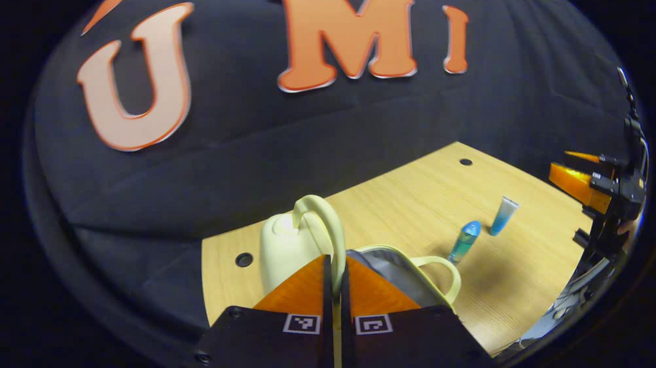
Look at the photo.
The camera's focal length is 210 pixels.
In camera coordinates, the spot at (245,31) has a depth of 26.5 centimetres.
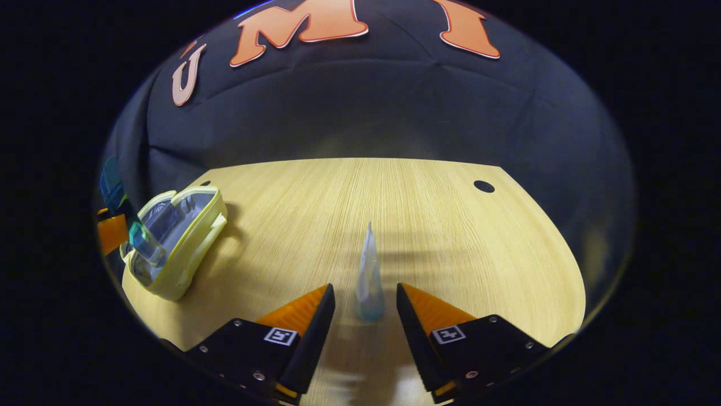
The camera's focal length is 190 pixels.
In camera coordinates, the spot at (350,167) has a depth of 47.7 centimetres.
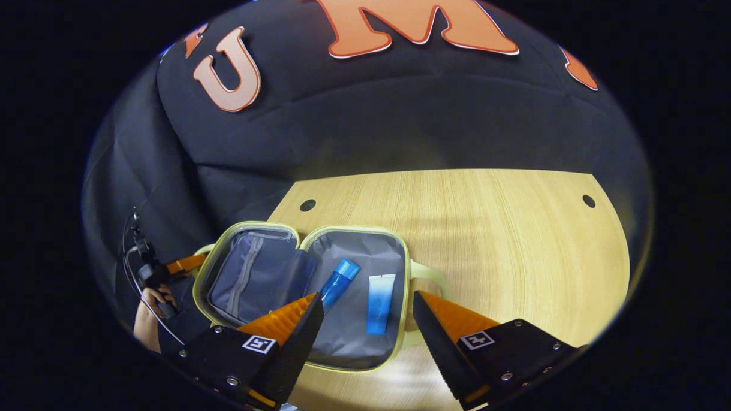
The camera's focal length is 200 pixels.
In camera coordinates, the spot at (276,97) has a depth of 36.5 centimetres.
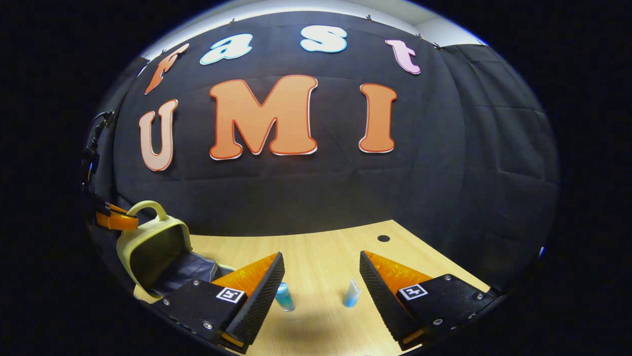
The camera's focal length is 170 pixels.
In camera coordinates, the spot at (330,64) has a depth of 44.1 centimetres.
